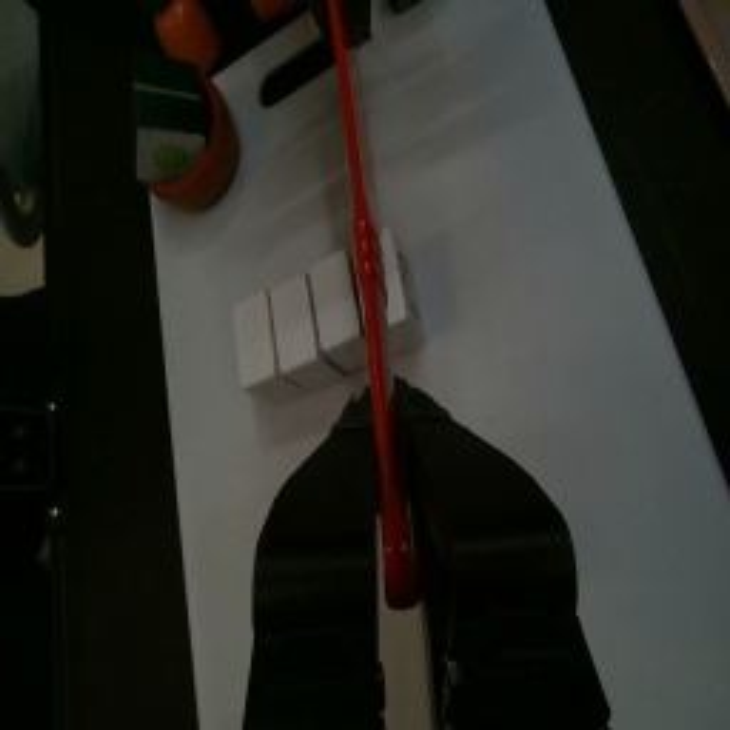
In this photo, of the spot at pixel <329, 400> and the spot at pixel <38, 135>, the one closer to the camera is the spot at pixel <329, 400>.
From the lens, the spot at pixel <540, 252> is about 235 mm away.
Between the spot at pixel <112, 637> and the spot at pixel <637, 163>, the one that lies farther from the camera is the spot at pixel <112, 637>.
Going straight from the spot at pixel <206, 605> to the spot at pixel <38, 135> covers 365 mm.
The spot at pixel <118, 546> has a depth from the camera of 294 mm.
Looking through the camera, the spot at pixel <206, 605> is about 264 mm away.
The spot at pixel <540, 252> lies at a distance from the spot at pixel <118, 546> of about 295 mm.
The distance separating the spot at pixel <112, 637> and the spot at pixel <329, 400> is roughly 182 mm.
